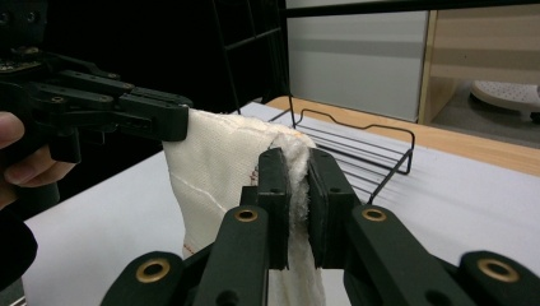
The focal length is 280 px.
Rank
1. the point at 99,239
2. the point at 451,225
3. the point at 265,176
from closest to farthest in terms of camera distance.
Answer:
the point at 265,176 → the point at 451,225 → the point at 99,239

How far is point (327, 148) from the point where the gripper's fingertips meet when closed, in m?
0.359

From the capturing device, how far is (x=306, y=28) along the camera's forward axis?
1.627 m

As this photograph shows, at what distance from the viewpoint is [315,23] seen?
1572mm

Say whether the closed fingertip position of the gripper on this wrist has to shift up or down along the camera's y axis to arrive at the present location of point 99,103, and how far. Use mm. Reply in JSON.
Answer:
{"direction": "up", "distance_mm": 34}

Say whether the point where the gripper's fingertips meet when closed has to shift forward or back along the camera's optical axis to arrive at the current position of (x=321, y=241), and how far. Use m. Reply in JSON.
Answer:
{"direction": "back", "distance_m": 0.032}

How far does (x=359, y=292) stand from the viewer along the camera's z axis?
2.65 inches

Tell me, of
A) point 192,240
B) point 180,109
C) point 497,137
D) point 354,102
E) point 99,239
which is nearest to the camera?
point 180,109

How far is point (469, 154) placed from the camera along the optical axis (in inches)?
16.12

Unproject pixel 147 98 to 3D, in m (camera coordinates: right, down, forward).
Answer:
(-0.074, -0.033, 0.167)

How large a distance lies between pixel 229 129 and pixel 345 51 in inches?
60.86

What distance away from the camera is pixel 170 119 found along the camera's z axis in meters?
0.166

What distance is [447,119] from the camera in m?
1.554

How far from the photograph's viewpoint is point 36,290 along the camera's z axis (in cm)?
32.1

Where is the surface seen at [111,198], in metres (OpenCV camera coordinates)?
(-0.258, 0.074, 0.449)

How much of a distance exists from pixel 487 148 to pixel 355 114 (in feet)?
0.757

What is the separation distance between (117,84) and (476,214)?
14.45 inches

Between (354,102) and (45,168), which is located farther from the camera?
(354,102)

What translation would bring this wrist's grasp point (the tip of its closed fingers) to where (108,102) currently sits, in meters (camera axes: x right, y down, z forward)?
(-0.100, -0.035, 0.044)

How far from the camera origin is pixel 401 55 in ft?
4.386

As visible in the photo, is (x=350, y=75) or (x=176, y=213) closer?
(x=176, y=213)

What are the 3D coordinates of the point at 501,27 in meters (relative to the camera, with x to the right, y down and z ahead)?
(0.898, -0.486, 1.067)

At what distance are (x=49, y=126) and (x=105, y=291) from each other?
23.9 cm

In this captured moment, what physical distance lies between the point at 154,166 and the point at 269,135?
1.431 ft

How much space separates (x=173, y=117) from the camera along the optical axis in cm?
16.6

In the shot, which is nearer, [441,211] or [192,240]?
[192,240]

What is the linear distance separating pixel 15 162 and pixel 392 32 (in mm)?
1482
